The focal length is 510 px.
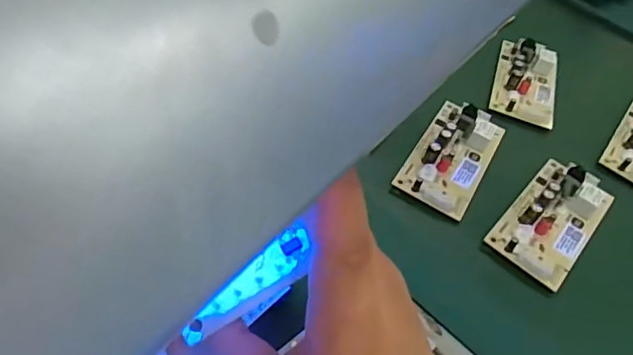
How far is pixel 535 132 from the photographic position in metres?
0.435

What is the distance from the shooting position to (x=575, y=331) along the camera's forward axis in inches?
13.29

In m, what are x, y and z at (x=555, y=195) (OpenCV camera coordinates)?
(0.174, 0.013, 0.374)

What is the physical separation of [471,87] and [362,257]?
357 mm

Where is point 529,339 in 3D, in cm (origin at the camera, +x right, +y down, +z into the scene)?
(14.1, 10.7, 33.9)

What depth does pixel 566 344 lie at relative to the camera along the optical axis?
13.17 inches

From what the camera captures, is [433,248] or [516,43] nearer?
[433,248]

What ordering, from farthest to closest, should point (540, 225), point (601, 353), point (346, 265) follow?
point (540, 225) → point (601, 353) → point (346, 265)

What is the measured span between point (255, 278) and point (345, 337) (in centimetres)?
3.9

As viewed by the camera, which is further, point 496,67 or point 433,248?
point 496,67

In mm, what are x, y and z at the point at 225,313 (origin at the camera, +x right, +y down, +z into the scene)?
(-30, 46, 172)

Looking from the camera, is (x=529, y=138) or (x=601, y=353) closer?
(x=601, y=353)

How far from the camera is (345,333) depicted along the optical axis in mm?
151

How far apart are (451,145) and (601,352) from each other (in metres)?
0.176

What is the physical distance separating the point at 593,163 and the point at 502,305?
0.530 feet

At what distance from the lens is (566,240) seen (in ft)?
1.188

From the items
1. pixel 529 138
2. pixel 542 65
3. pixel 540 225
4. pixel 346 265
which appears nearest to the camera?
pixel 346 265

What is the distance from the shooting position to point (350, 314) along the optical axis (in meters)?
0.150

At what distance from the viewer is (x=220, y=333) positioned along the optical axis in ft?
0.561

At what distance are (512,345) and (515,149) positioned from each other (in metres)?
0.160

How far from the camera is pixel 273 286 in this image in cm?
17.5

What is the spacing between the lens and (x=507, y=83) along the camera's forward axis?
1.520 feet
